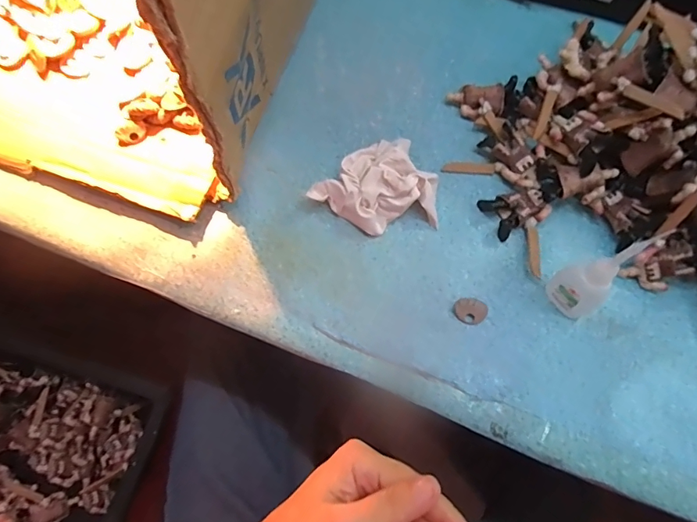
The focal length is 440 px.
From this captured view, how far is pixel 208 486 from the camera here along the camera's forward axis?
19.56 inches

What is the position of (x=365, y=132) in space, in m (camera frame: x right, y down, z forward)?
(0.015, -0.114, 0.390)

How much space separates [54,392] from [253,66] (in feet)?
1.681

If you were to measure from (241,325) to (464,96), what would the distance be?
27.2 cm

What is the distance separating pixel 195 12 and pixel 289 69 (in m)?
0.208

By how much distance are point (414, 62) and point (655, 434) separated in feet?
1.182

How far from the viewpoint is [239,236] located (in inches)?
13.79

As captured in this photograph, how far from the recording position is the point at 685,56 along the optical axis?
0.331 m

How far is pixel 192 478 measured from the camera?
498 millimetres

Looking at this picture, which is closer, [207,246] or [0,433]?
[207,246]

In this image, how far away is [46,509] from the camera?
52.4 cm

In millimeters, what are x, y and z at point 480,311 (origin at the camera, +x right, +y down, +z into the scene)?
(100, 38, 334)

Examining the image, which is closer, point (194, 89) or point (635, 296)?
point (194, 89)

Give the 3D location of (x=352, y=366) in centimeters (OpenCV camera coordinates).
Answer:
(0.3, 7.8, 32.4)

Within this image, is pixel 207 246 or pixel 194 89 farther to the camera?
pixel 207 246

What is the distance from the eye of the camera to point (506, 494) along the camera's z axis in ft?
2.054

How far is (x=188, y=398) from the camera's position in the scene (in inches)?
20.55

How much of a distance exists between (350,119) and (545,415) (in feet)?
0.934

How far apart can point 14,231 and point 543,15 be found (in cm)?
51.5

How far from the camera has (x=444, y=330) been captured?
0.334 metres

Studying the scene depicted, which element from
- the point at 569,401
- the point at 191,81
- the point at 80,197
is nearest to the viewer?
the point at 191,81

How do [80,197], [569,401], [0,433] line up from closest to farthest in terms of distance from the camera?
[569,401] < [80,197] < [0,433]

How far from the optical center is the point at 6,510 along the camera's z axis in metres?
0.523
